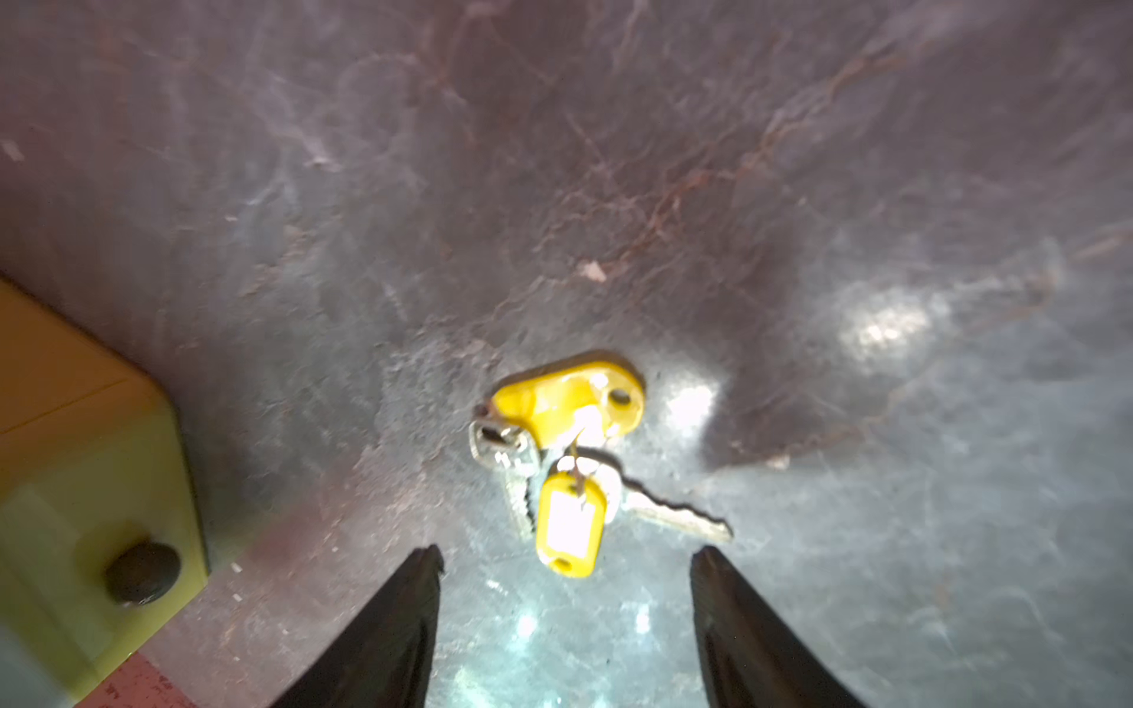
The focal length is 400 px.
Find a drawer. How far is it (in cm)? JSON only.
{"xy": [92, 429], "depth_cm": 17.0}
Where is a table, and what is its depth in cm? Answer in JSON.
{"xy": [796, 184], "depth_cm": 7.5}
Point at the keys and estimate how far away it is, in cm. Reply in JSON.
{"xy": [567, 478], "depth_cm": 12.4}
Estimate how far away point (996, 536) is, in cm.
9.1
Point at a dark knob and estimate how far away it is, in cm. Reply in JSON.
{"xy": [142, 573], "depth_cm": 20.8}
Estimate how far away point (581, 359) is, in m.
0.108
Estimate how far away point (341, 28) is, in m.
0.091
